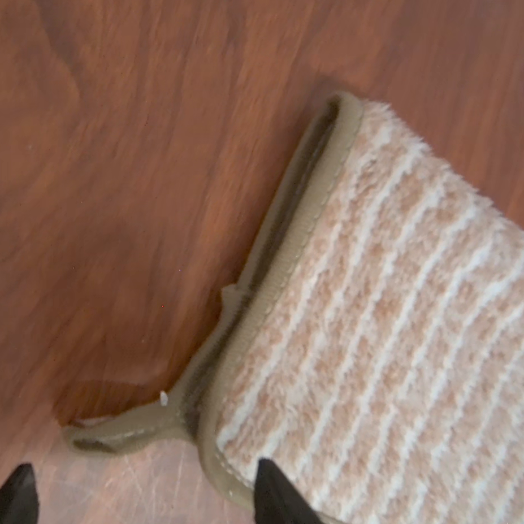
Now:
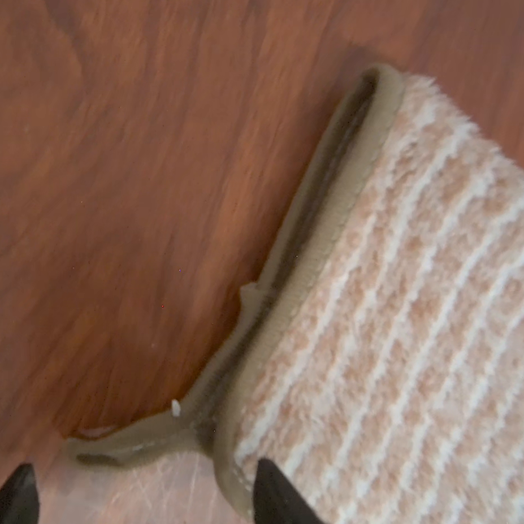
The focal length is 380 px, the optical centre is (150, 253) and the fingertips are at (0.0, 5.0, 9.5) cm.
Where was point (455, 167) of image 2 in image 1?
[411, 181]
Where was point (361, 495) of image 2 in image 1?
[333, 478]
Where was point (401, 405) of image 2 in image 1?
[368, 395]
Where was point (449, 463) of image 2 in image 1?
[413, 450]
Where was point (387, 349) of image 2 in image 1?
[354, 345]
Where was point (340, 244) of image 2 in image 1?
[309, 249]
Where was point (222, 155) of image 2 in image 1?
[205, 170]
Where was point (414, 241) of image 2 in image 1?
[376, 247]
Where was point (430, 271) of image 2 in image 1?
[391, 274]
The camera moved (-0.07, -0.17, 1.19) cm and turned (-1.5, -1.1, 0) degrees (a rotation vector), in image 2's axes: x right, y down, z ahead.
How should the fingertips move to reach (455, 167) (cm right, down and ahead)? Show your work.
Match in image 1: (411, 181)
Lens distortion: small
Corrected for the turn = (411, 181) rotated by (1.5, 1.1, 0) degrees = (423, 170)
Shift in x = 423 - 455 = -32 px
Pixels from centre = 423 - 150 = 273 px
Depth = (focal length * move right - pixels from centre * move ahead) / shift = (380 * (-0.07) - 273 * 1.19) / (-32) = (-26.6 - 324.87) / (-32) = -351.47 / (-32) = 11.0 cm
Right of the camera = (x - centre x) * depth / focal length = (455 - 150) * 11.0 / 380 = 8.8 cm
Down from the camera = (y - centre y) * depth / focal length = (167 - 253) * 11.0 / 380 = -2.5 cm
Offset = (right, down, depth) - fingertips = (8.8, -2.5, 11.0) - (0.0, 5.0, 9.5) = (8.8, -7.5, 1.5) cm
Would the fingertips close on that exact spot? no
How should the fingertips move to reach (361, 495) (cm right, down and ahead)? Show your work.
Match in image 1: (333, 478)
Lens distortion: small
Corrected for the turn = (333, 478) rotated by (1.5, 1.1, 0) degrees = (339, 467)
Shift in y = 467 - 495 = -28 px
Pixels from centre = 467 - 253 = 214 px
Depth = (focal length * move down - pixels from centre * move ahead) / shift = (380 * (-0.17) - 214 * 1.19) / (-28) = (-64.6 - 254.66) / (-28) = -319.26 / (-28) = 11.4 cm
Right of the camera: about 6.4 cm
Down from the camera: about 6.8 cm
Offset = (right, down, depth) - fingertips = (6.4, 6.8, 11.4) - (0.0, 5.0, 9.5) = (6.4, 1.8, 1.9) cm
Would the fingertips close on that exact spot? no
